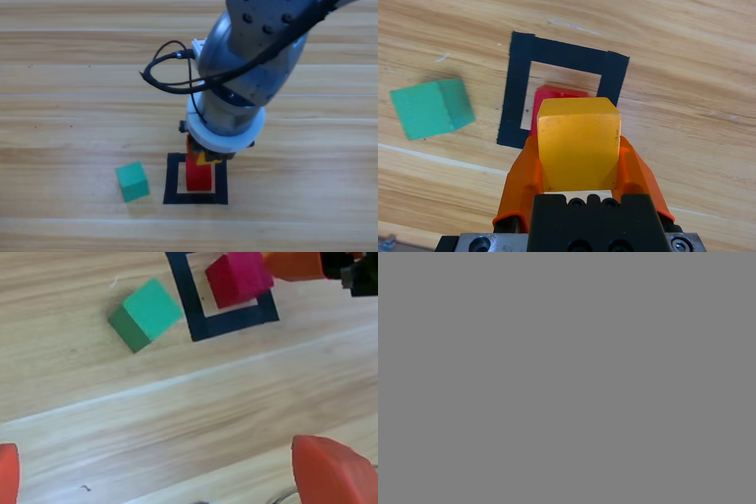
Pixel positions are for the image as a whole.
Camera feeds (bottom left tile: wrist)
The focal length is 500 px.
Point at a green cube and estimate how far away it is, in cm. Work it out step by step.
Pixel: (147, 314)
Edge pixels: (119, 335), (170, 296)
Size in pixels = sqrt((170 - 119)^2 + (335 - 296)^2) = 64 px
True size ≈ 5.5 cm
Depth = focal length * true size / size in pixels = 500 * 5.5 / 64 = 43.0 cm
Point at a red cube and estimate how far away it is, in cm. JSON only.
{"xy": [241, 276], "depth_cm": 43.5}
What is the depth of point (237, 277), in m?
0.434
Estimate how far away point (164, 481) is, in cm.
43.8
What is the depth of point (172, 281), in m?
0.461
